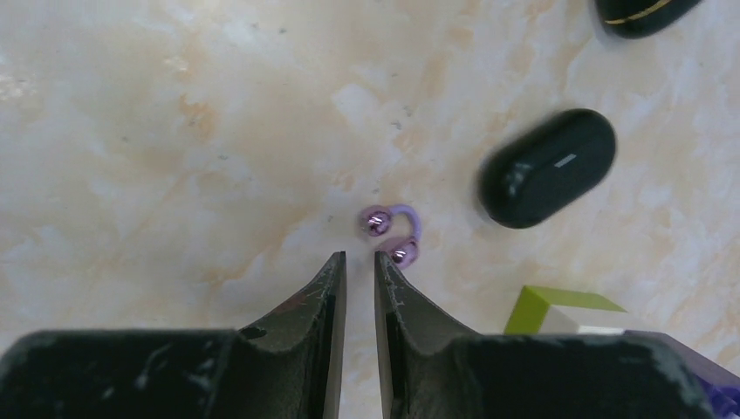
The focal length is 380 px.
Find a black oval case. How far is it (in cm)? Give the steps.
Location: (545, 169)
Opposite edges: (485, 209), (611, 126)
Apparent span = √((611 − 485)² + (209 − 126)²) = 151 px
Physical span ≈ 6.6 cm
Depth = focal length × physical span ÷ apparent span = 380 × 6.6 ÷ 151 = 16.6 cm
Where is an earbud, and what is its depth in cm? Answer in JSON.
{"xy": [376, 216], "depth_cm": 15.9}
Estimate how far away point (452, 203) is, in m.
0.17
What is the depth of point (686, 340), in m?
0.28
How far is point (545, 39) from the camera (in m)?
0.16
